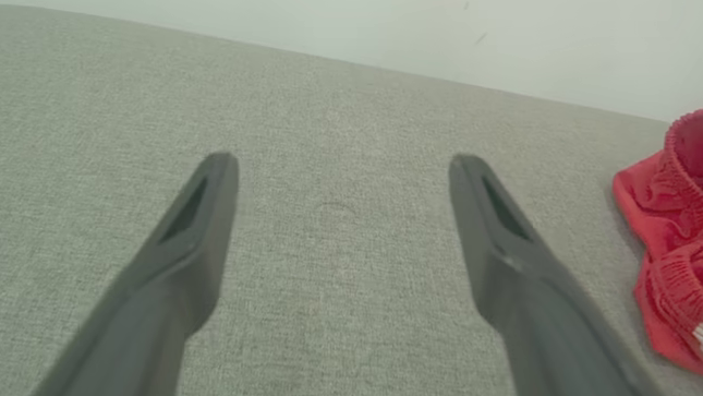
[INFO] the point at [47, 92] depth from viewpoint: 32.4 cm
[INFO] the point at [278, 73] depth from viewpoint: 41.3 cm
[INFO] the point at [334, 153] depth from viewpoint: 33.3 cm
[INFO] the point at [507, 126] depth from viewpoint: 42.9 cm
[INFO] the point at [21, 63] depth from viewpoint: 34.8 cm
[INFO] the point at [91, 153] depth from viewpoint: 28.7 cm
